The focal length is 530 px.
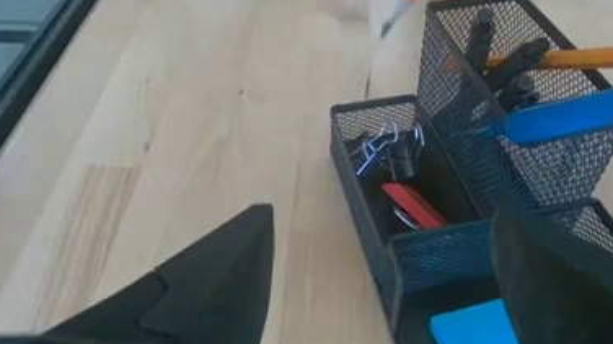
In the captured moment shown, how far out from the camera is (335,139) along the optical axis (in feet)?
1.021

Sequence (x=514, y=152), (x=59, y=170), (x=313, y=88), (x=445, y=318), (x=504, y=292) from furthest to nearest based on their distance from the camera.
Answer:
1. (x=313, y=88)
2. (x=59, y=170)
3. (x=445, y=318)
4. (x=514, y=152)
5. (x=504, y=292)

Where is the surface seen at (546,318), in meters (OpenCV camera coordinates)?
(0.039, 0.024, 0.084)

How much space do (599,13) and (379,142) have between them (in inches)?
11.06

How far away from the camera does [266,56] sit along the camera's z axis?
40.8 centimetres

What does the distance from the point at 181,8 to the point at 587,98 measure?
375mm

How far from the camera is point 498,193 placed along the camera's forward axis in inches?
9.54

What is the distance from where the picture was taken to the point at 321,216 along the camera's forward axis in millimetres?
304

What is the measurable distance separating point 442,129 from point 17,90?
0.964ft

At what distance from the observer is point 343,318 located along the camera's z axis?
0.861 ft

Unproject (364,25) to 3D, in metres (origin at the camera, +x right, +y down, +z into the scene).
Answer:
(0.048, -0.122, 0.433)

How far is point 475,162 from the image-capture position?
0.818 feet

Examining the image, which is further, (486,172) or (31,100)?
(31,100)

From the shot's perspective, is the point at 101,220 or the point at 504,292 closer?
the point at 504,292

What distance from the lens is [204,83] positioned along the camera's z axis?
0.386 m

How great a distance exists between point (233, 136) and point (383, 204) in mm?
115

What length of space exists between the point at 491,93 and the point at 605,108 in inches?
2.53

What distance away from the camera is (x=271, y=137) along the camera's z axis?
13.70 inches

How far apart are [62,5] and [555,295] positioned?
0.475m

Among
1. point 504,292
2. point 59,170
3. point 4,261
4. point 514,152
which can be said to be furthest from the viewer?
point 59,170

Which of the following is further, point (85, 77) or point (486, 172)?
point (85, 77)

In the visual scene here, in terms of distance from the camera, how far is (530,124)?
0.166m

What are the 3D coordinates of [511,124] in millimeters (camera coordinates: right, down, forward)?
(68, -16, 171)
